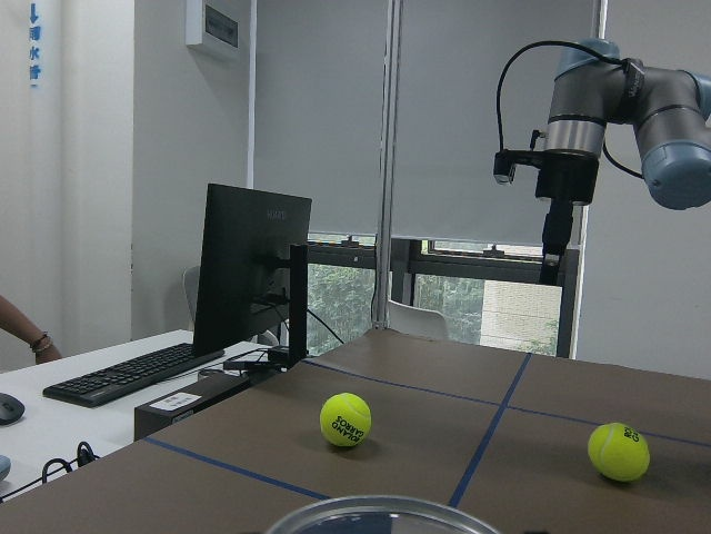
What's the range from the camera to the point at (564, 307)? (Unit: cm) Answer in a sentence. Measured from the camera, the point at (564, 307) is 241.3 cm away.
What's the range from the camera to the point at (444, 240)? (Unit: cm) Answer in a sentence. Measured from the camera, the point at (444, 240) is 251.8 cm away.
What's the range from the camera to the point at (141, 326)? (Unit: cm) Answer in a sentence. Measured from the camera, the point at (141, 326) is 222.8 cm away.
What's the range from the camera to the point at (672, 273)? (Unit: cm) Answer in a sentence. Measured from the camera, the point at (672, 273) is 216.0 cm away.
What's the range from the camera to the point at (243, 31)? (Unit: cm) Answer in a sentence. Measured from the camera, the point at (243, 31) is 264.9 cm away.
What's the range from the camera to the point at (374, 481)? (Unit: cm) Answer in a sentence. Measured from the camera, the point at (374, 481) is 60.0 cm away.
